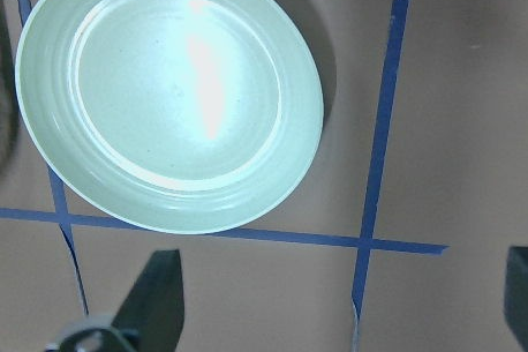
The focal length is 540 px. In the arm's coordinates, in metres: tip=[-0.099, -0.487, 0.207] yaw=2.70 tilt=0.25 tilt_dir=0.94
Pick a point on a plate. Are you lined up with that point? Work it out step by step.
Plate: pixel (168, 84)
Where the gripper would land: (343, 48)
Offset right in the picture ≈ -0.114 m
Offset up in the picture ≈ -0.023 m
Picture right, in the arm's axes = (cos(yaw), sin(yaw)) = (cos(2.70), sin(2.70)) = (-0.904, 0.427)
Picture up, in the arm's axes = (-sin(yaw), cos(yaw)) = (-0.427, -0.904)
Move = offset right × picture right + offset up × picture up = -0.114 × (-0.904, 0.427) + (-0.023) × (-0.427, -0.904) = (0.113, -0.028) m
New position = tip + move = (-0.099, -0.487) + (0.113, -0.028) = (0.014, -0.515) m
Distance to move = √(0.113² + (-0.028)²) = 0.116 m
Lined up (within 0.02 m)? 0.116 ≥ 0.02, so no
